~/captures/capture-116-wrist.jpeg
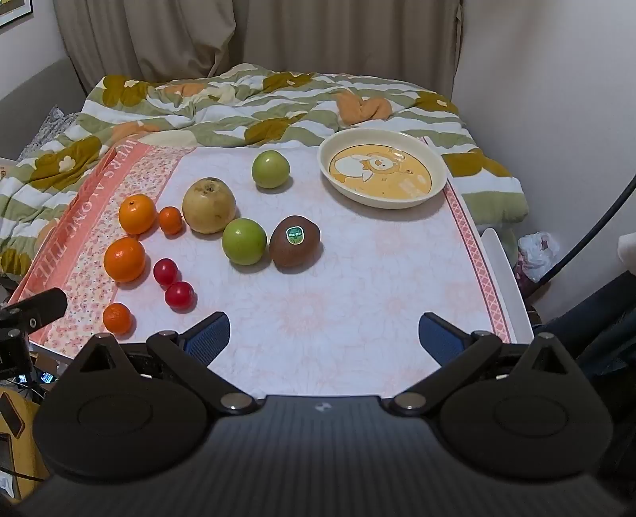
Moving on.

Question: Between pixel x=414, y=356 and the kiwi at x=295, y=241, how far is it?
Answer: 17.5 cm

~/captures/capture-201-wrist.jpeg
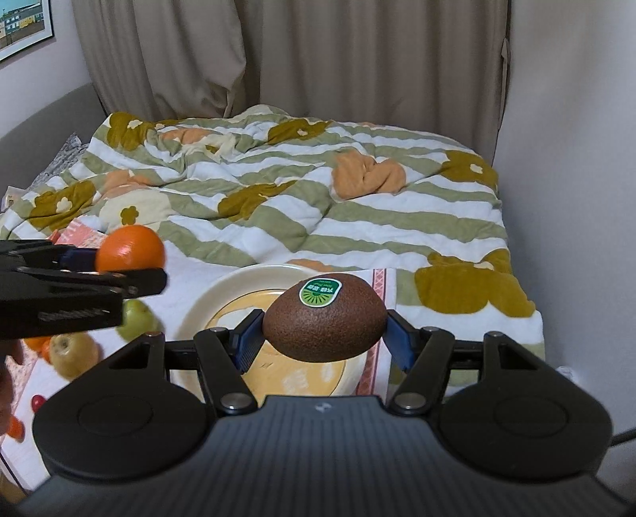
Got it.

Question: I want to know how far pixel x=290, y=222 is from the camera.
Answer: 69.0 cm

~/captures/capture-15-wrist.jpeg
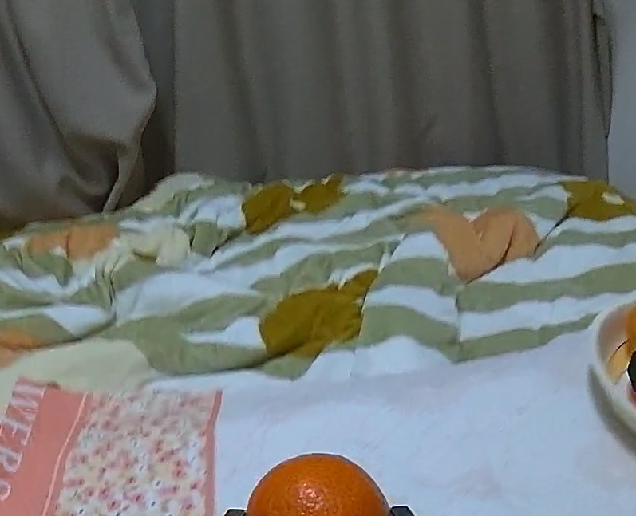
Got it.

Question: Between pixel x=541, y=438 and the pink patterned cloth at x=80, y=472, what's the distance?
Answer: 30.9 cm

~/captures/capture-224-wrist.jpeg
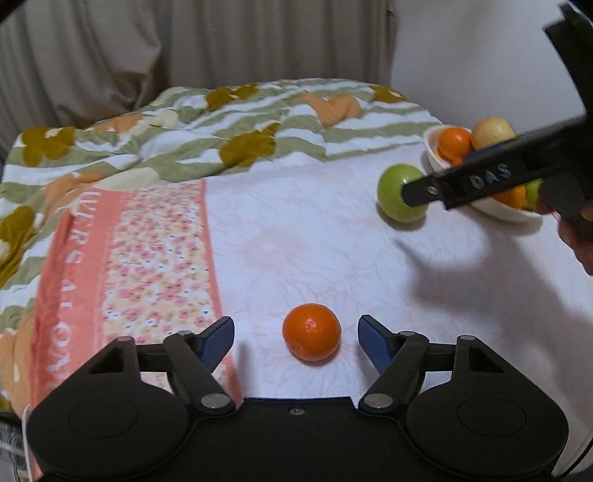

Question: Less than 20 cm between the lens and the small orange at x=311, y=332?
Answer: yes

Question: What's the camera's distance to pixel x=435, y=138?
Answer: 32.2 cm

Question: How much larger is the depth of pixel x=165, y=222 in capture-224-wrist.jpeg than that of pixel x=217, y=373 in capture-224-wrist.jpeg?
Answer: 8.7 cm

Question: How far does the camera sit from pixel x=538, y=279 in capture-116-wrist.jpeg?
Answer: 68.3 cm

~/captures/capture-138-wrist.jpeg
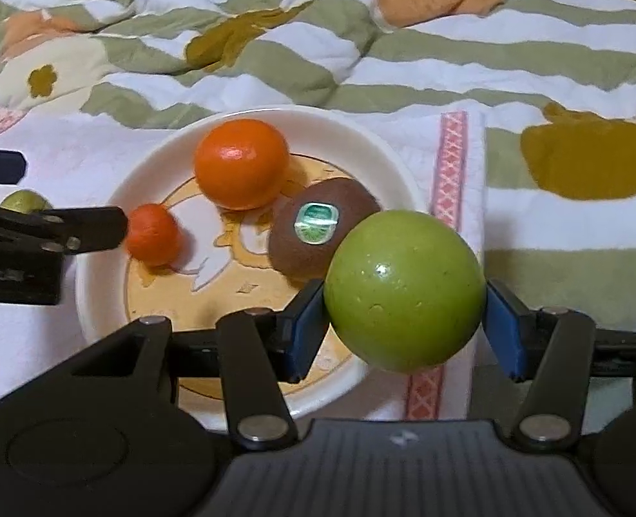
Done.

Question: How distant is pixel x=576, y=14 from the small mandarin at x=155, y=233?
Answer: 71.8 cm

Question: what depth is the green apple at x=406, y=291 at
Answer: 11.9 cm

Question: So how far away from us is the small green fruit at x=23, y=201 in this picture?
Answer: 28.0 cm

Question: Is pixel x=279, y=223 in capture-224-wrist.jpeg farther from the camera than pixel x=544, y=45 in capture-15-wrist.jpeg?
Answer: no

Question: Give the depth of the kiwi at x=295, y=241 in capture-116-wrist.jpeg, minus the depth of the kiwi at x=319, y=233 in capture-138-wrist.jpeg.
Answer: 8.7 cm

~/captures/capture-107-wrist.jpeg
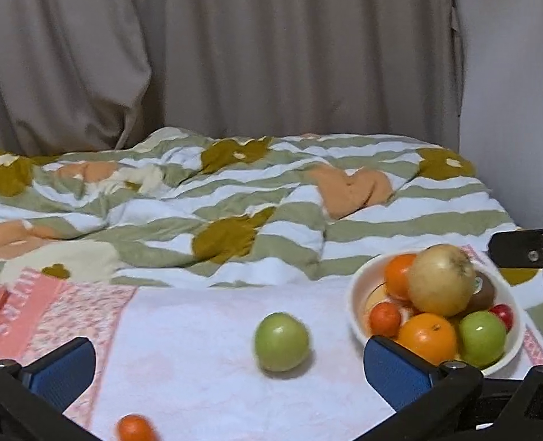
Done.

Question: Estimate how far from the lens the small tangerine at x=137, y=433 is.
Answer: 29.7 cm

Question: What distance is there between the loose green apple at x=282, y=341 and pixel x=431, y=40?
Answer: 138.2 cm

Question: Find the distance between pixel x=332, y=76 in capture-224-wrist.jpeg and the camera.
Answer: 124.4 cm

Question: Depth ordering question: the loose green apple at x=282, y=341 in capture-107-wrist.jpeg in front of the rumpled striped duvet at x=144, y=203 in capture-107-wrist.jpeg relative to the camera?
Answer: yes

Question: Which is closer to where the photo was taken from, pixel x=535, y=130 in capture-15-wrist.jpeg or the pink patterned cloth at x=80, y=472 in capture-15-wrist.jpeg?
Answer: the pink patterned cloth at x=80, y=472 in capture-15-wrist.jpeg

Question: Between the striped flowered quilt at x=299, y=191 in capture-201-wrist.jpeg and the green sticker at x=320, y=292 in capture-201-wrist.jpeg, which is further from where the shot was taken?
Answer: the striped flowered quilt

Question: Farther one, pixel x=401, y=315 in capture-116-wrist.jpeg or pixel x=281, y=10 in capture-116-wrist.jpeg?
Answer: pixel x=281, y=10 in capture-116-wrist.jpeg

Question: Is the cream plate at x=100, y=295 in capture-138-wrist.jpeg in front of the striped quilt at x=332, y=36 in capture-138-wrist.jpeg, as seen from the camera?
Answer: yes

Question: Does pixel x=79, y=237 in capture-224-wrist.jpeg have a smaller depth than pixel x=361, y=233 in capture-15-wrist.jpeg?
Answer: yes

